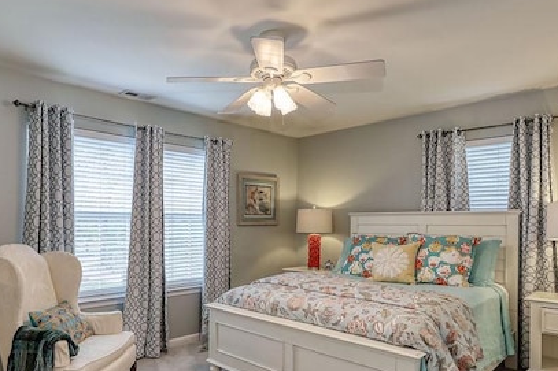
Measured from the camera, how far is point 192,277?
434 cm

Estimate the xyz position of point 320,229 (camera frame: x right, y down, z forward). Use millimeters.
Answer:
(480, 548, 5029)

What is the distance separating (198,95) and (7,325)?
2480 millimetres

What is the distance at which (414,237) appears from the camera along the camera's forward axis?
415cm

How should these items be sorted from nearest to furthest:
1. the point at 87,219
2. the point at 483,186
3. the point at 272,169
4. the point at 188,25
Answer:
the point at 188,25, the point at 87,219, the point at 483,186, the point at 272,169

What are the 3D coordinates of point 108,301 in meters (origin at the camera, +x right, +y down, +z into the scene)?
(-1.60, 1.10, 3.57)

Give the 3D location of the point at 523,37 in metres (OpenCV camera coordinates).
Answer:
(1.54, -0.93, 2.92)

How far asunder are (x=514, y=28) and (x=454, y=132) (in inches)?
68.3

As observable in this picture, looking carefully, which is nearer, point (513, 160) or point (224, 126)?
point (513, 160)

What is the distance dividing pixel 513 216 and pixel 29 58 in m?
4.26

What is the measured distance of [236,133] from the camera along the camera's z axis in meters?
4.95

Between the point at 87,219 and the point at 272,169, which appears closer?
the point at 87,219

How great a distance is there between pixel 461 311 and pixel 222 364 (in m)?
1.81

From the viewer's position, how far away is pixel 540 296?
356cm

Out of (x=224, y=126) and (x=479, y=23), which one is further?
(x=224, y=126)

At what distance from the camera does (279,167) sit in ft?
18.0

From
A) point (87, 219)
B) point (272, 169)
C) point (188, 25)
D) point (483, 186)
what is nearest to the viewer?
point (188, 25)

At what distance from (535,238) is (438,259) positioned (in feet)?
2.72

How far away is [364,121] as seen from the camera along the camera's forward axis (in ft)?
16.5

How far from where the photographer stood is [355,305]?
2.70 metres

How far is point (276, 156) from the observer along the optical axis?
546 cm

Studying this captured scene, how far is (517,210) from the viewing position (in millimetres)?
3978

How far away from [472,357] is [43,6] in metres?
3.37
